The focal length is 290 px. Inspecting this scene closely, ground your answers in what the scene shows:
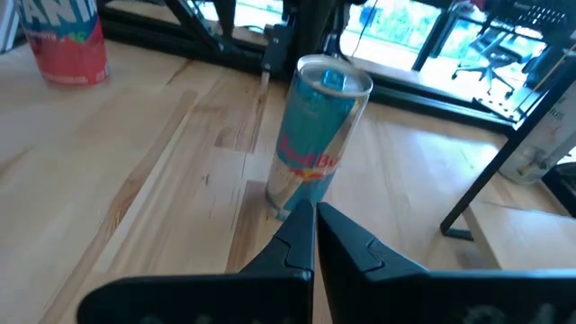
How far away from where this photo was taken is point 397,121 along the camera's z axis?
1.465 feet

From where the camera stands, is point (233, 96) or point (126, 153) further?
point (233, 96)

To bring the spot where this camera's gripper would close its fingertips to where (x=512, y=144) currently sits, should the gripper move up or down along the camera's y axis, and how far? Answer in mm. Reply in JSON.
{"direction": "up", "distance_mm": 33}

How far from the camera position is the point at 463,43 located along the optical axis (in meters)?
3.096

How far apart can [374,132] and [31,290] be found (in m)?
0.379

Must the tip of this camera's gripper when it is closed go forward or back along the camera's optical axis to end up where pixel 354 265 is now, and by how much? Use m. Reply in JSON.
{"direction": "back", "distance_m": 0.047}

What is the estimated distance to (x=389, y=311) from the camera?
1.85 inches

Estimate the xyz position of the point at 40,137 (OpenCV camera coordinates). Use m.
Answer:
(-0.234, -0.024, 0.268)

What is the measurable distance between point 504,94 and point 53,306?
12.911 ft

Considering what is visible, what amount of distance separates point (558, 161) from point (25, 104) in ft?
2.028

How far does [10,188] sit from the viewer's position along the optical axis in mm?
226

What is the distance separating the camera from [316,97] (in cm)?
17.9

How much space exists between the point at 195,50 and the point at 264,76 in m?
0.110

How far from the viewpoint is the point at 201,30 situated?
0.413 metres

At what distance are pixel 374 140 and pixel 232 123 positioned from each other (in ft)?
0.617

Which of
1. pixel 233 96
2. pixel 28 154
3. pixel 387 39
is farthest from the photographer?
pixel 387 39

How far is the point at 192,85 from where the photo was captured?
388mm

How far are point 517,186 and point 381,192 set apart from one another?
0.706 ft

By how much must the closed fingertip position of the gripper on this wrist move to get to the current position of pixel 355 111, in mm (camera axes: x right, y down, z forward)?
(29, -52, 79)

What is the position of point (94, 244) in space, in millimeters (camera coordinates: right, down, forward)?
(-144, 59, 210)

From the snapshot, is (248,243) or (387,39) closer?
(248,243)

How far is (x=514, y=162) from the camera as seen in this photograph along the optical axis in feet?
1.263

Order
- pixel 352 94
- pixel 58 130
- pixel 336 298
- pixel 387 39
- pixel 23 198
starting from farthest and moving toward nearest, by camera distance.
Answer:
pixel 387 39 → pixel 58 130 → pixel 23 198 → pixel 352 94 → pixel 336 298

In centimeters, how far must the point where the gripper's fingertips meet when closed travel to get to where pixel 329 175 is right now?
12.3

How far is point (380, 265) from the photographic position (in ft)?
0.197

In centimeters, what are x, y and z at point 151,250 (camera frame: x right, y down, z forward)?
(-10.6, 6.5, 21.6)

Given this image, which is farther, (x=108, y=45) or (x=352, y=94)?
(x=108, y=45)
